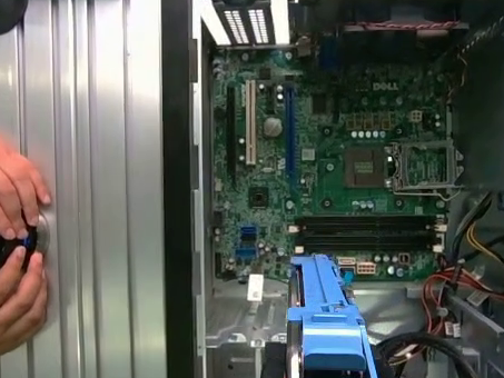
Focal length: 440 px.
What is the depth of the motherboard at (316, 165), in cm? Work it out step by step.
Actual size ≈ 24.6 cm
Opposite edges: (215, 164), (458, 168)
Size in pixels = √((458 − 215)² + (168 − 164)²) = 243 px
Distance = focal length × actual size ÷ size in pixels = 440 × 24.6 ÷ 243 = 44.5 cm
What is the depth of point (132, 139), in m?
0.48
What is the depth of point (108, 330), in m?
0.49
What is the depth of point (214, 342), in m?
0.33
